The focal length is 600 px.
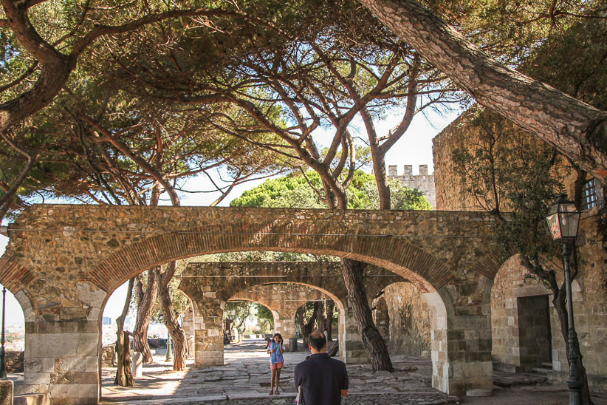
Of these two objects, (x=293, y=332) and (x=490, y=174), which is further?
(x=293, y=332)

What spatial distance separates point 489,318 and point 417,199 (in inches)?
811

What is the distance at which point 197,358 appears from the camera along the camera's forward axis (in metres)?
17.9

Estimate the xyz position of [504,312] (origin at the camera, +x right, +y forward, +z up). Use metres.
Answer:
(4.98, 14.82, -2.74)

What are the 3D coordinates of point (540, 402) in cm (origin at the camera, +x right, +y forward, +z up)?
(371, 928, -312)

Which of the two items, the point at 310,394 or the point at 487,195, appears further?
the point at 487,195

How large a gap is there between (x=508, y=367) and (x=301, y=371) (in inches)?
450

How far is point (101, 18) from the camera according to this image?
403 inches

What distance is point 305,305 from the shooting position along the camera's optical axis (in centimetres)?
2733

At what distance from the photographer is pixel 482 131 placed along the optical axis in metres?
9.96

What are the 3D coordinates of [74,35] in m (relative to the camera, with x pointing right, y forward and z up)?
(-3.84, 10.17, 2.79)

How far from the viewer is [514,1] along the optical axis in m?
9.52

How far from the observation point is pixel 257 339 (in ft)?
155

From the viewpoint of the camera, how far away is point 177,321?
650 inches

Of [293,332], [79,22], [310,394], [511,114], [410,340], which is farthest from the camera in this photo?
[293,332]

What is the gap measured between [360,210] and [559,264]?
3.30 meters

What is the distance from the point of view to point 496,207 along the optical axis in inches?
357

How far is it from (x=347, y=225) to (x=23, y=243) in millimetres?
5402

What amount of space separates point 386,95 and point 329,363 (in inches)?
328

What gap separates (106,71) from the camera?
10952mm

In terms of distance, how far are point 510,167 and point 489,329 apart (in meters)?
3.42

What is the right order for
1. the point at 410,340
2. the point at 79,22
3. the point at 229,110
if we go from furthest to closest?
the point at 410,340
the point at 229,110
the point at 79,22

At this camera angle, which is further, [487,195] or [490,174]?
[487,195]
